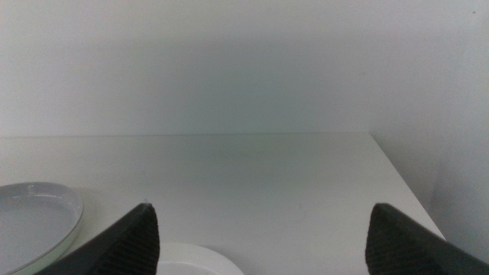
Input: Going 300 mm along the direction the fingers point: short of the white bowl seen at (195, 262) still? Return JSON.
Output: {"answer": false}
Input: how do i move the hand so it points straight at the white bowl seen at (195, 262), left/right and up/down
I need it in mm. No need to be exact. Return JSON. Use signs: + is right and up.
Output: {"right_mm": -59, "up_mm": -177}
Input: State the distance between the gripper fingertips and the grey bowl seen at (34, 218). I need it in mm. No need to be exact. Return JSON.
Output: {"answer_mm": 417}
